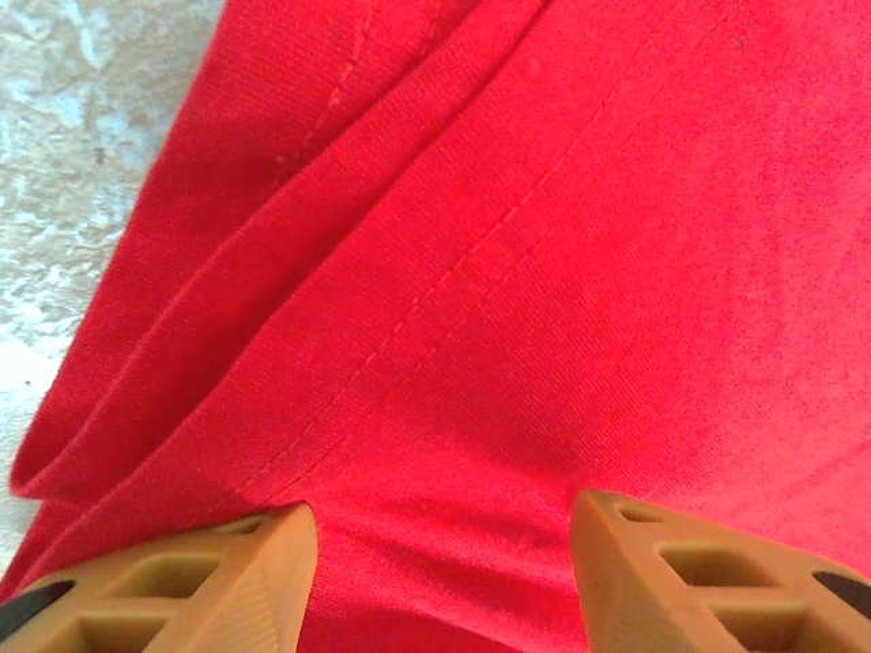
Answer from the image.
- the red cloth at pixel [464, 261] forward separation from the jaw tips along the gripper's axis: 0.8 cm
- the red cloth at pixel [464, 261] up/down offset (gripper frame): up: 4.5 cm
